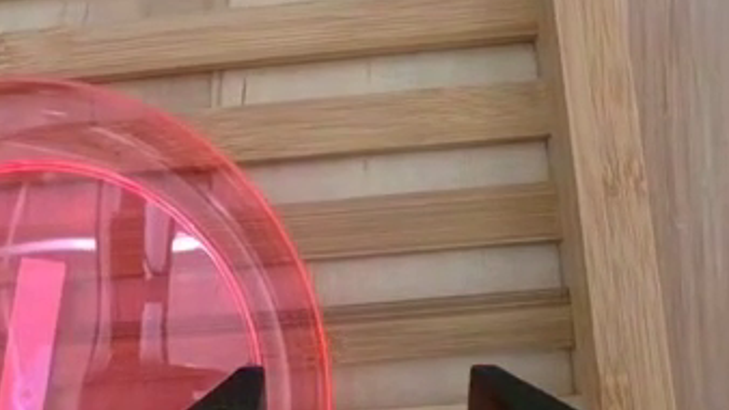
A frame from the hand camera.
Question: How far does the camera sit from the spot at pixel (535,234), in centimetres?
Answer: Somewhere near 18.1cm.

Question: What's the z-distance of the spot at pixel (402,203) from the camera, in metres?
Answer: I'd say 0.182m.

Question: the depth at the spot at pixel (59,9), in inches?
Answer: Maybe 7.5in.

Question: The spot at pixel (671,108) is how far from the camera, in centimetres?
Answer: I'd say 19.3cm.

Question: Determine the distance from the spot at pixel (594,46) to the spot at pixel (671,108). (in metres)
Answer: Around 0.032m.

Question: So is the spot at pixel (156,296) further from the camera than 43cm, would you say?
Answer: No.

